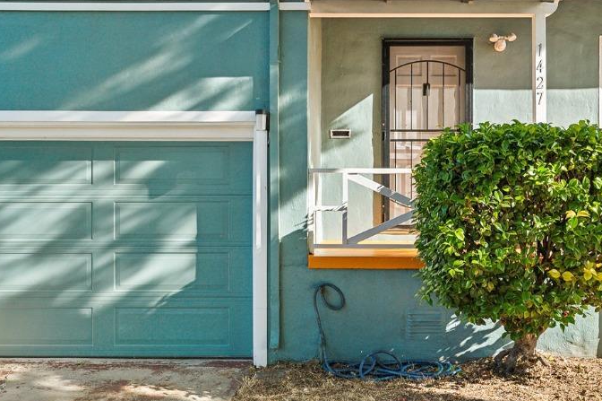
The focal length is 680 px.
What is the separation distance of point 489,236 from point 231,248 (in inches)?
95.0

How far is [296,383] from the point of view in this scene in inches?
213

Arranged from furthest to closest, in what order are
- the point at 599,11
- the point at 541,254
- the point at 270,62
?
1. the point at 599,11
2. the point at 270,62
3. the point at 541,254

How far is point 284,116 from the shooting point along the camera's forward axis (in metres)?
5.85

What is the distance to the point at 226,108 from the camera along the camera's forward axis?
5.90 meters

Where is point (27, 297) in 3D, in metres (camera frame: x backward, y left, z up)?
(-6.32, 2.35, -0.83)

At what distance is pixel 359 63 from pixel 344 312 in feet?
10.5

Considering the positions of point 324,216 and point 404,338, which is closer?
point 404,338

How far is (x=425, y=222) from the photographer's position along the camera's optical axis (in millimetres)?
4850

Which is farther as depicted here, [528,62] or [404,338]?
[528,62]

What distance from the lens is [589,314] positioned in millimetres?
5672

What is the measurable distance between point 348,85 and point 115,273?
10.9 ft

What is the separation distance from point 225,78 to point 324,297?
2.05m

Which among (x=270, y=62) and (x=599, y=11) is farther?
(x=599, y=11)

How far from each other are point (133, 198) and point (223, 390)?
1.88m

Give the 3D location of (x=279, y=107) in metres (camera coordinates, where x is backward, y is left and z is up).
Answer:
(-5.83, 0.17, 0.80)

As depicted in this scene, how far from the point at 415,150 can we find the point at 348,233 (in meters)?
1.35

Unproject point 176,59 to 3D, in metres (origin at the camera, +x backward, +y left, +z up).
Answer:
(-5.93, 1.04, 1.21)

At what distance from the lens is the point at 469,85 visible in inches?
304

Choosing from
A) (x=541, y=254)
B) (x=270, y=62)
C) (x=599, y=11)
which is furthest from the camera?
(x=599, y=11)

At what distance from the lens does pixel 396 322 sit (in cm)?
583

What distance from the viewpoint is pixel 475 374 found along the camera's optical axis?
5413mm

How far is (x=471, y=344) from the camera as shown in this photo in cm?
575
